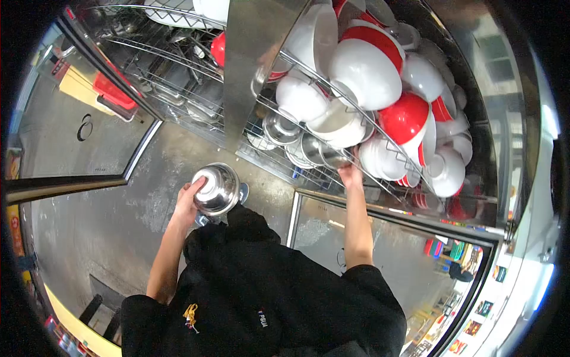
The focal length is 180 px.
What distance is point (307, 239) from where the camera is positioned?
5.283ft

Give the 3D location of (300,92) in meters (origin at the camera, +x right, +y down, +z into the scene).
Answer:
(0.029, -0.172, 0.326)

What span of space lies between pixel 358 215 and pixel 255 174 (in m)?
1.073

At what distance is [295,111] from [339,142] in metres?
0.122

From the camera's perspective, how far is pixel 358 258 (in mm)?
412

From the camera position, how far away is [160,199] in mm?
1173

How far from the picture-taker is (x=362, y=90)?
20.8cm

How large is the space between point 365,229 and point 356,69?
410 mm

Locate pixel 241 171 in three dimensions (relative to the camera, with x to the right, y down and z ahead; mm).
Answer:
(-363, -75, 1482)

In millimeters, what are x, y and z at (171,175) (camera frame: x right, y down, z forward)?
(-886, -43, 1218)

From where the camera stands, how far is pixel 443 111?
0.241 metres

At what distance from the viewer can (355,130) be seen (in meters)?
0.369

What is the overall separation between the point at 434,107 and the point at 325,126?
0.914 ft

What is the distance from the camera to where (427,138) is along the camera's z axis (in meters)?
0.284

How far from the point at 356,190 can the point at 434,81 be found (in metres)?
0.402

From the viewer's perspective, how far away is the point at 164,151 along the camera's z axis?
1.188 metres

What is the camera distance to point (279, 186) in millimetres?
1475
